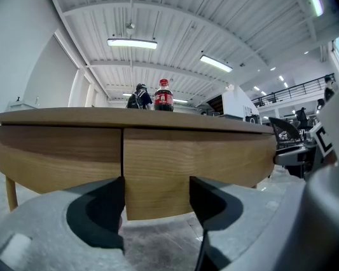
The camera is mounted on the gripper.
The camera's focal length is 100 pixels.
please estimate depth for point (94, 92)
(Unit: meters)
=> 3.37
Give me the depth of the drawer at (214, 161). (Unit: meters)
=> 0.13
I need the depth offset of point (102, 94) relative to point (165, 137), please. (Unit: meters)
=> 3.84
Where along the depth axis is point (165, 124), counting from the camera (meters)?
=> 0.10
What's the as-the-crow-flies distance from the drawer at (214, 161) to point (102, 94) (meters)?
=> 5.55
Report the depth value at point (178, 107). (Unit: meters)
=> 5.66
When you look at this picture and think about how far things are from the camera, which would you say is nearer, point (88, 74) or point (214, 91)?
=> point (88, 74)
